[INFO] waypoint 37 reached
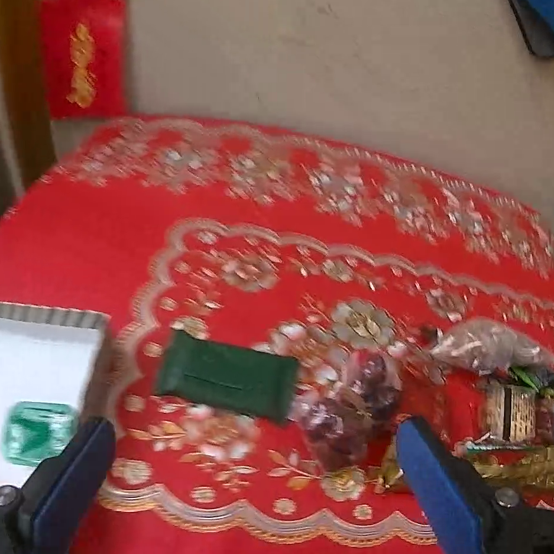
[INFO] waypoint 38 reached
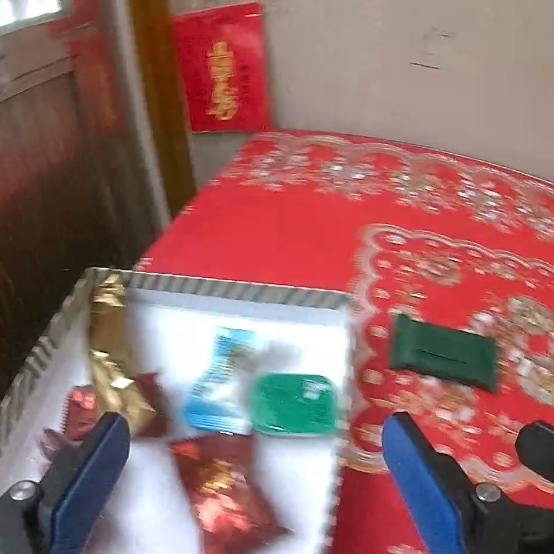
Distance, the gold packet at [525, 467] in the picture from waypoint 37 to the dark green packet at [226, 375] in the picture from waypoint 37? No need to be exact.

Approx. 23 centimetres.

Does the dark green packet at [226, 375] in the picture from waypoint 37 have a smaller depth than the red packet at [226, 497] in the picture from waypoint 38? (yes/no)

No.

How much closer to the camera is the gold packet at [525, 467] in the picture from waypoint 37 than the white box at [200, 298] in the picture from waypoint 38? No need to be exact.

10 centimetres.

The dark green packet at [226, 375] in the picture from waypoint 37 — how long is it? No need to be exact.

Approx. 9 centimetres.

